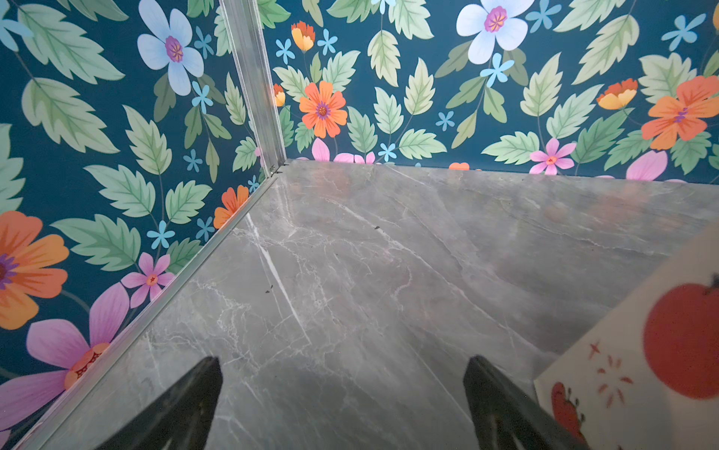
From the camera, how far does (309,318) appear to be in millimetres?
215

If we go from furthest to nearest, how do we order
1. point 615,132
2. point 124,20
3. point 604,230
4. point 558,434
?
point 615,132, point 604,230, point 124,20, point 558,434

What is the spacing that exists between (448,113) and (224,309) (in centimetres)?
39.6

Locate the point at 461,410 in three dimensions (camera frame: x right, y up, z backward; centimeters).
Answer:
(7.4, -10.8, -16.0)

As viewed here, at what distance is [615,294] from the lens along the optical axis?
0.709ft

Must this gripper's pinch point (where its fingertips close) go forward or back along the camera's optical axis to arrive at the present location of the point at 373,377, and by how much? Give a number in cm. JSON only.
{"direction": "forward", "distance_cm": 8.4}

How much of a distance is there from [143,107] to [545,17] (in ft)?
1.588

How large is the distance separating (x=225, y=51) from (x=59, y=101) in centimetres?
23.3

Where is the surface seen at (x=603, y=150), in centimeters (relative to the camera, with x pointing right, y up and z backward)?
(37.9, 10.7, -36.7)

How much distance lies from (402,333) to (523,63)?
373 mm

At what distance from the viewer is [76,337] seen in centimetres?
23.6

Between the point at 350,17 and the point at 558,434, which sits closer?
the point at 558,434

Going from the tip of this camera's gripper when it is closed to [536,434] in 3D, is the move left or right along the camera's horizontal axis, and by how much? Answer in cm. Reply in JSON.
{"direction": "right", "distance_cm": 4.4}

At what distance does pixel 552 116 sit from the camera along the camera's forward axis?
0.361 metres

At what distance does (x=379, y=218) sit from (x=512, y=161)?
26.1 cm

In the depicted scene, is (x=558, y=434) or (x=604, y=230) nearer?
(x=558, y=434)

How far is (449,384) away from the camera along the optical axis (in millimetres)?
172

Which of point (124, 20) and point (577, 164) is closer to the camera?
point (124, 20)

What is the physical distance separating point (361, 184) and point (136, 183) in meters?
0.273

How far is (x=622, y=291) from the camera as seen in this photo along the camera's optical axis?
0.716 feet

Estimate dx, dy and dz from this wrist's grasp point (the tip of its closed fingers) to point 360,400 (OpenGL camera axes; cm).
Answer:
(1.1, -5.6, -7.4)

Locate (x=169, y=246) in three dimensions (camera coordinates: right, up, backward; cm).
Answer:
(-22.5, -2.2, -32.1)

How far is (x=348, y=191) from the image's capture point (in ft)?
1.201

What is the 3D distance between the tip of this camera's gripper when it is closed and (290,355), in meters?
0.115

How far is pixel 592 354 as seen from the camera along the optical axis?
12.4cm

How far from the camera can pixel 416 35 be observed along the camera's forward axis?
34.9cm

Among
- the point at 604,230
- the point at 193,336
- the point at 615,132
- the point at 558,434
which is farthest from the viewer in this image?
the point at 615,132
